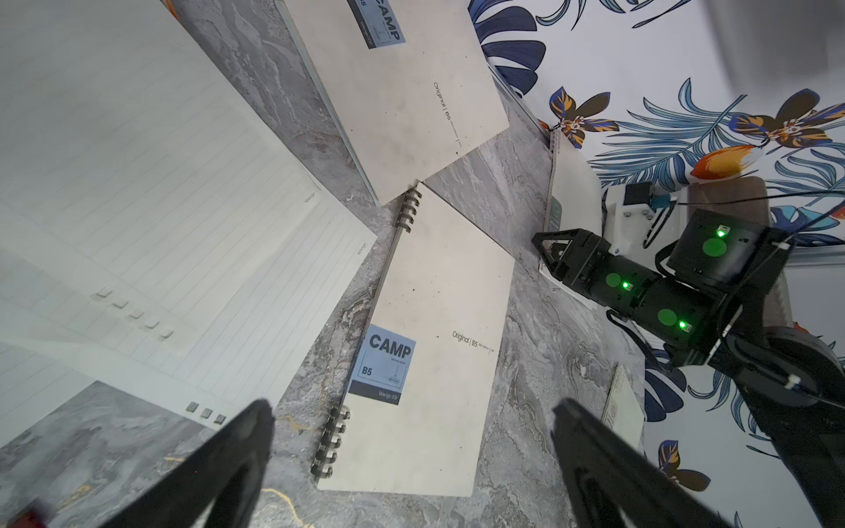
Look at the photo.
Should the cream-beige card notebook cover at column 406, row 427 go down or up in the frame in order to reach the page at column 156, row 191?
up
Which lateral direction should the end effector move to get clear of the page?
right
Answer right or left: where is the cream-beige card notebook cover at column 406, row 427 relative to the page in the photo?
right
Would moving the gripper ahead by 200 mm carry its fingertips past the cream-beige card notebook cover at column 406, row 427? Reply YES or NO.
YES
